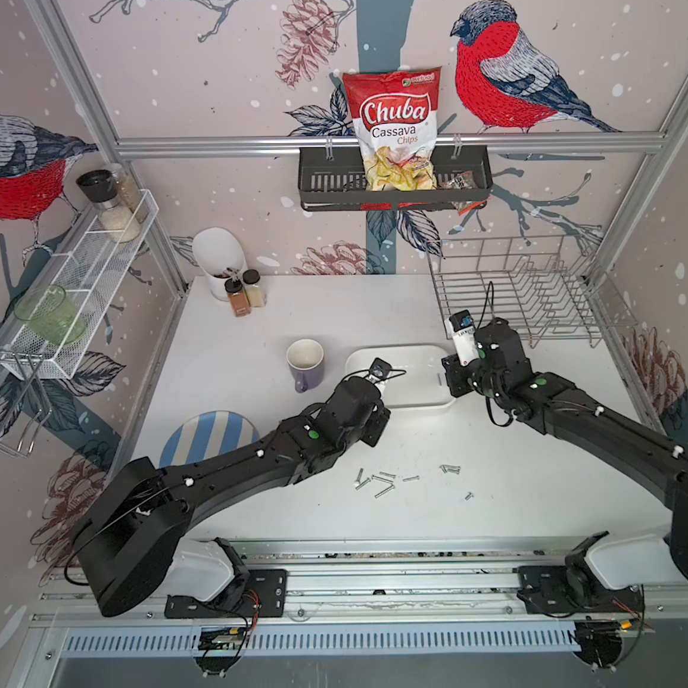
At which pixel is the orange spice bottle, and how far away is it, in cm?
(241, 305), 113.0 cm
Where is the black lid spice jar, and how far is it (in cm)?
(100, 187), 79.9 cm
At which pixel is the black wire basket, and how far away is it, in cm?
(329, 181), 95.3 cm
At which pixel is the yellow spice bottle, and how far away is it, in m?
(257, 296), 1.147 m
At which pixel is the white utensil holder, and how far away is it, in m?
(221, 254), 1.129 m
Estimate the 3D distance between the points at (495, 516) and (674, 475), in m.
0.470
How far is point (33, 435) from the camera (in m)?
0.651
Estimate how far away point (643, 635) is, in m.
0.689
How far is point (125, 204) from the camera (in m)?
0.856
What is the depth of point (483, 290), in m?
1.191
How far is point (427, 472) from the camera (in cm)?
89.4
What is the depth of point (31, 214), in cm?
75.5
